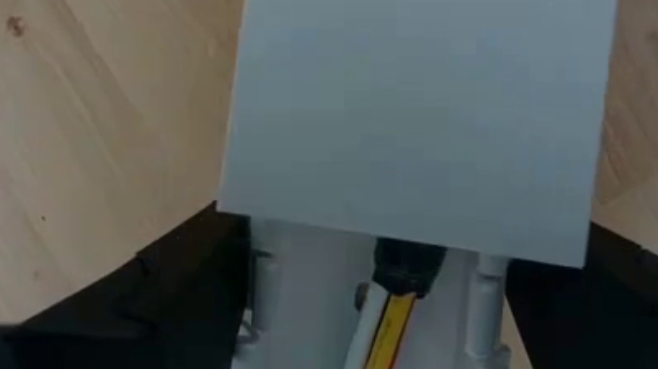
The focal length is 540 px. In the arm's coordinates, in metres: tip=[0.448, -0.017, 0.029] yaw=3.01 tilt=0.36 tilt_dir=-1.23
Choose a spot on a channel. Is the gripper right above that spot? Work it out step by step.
Channel: pixel (260, 315)
Where the gripper would land: (371, 212)
Error right in the picture: about -0.017 m
Error up in the picture: about -0.015 m
Picture right, in the arm's axes = (cos(yaw), sin(yaw)) = (cos(3.01), sin(3.01)) = (-0.991, 0.131)
Picture up, in the arm's axes = (-sin(yaw), cos(yaw)) = (-0.131, -0.991)
Move = error right * picture right + error up * picture up = -0.017 * (-0.991, 0.131) + (-0.015) * (-0.131, -0.991) = (0.019, 0.013) m
New position = tip + move = (0.448, -0.017) + (0.019, 0.013) = (0.467, -0.004) m
Distance to move = sqrt(0.019^2 + 0.013^2) = 0.023 m
Lined up (within 0.02 m)? 0.023 >= 0.02, so no
